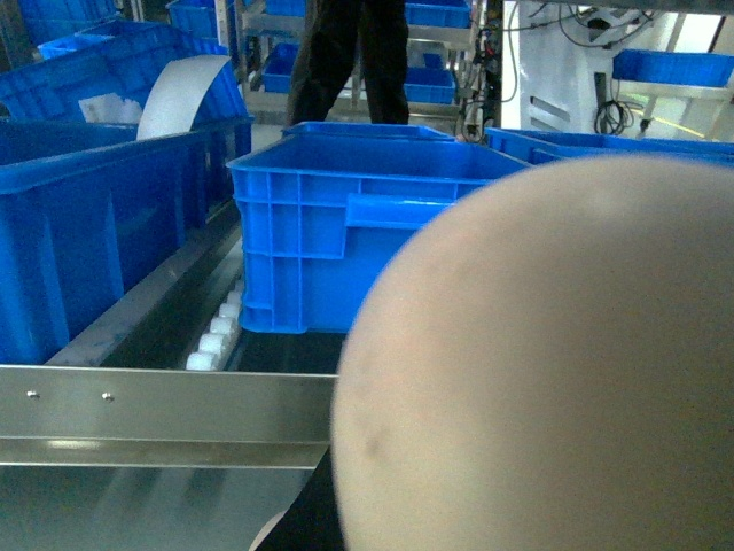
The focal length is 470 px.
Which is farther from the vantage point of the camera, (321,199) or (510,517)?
(321,199)

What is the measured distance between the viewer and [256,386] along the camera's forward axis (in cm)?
36.1

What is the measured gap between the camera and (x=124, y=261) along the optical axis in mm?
472

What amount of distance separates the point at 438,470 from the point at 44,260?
15.77 inches

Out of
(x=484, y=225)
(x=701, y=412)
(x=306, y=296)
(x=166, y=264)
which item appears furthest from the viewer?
(x=166, y=264)

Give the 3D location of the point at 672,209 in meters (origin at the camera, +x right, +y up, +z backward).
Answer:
(0.042, 0.011, -0.065)

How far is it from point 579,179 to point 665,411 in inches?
1.46

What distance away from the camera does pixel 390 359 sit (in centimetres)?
7.2

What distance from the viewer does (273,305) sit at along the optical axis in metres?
0.44

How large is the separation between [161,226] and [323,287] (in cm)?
26.0

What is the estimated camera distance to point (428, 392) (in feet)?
0.21

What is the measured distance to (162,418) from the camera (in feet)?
1.21

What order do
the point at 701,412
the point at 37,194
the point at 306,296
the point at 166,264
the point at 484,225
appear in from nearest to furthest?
the point at 701,412 → the point at 484,225 → the point at 37,194 → the point at 306,296 → the point at 166,264

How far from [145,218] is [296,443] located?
0.31 meters

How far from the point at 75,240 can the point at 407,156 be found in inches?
21.70

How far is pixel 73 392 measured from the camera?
1.160ft

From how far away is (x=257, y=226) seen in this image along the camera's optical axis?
0.41 metres

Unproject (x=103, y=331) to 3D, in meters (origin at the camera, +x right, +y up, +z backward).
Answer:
(-0.250, -0.039, -0.418)

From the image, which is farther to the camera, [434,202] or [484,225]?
[434,202]

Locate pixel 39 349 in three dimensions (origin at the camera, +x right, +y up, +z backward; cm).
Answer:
(-26.9, -4.8, -36.4)

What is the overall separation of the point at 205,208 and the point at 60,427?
423 millimetres

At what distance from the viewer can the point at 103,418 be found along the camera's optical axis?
36.4cm
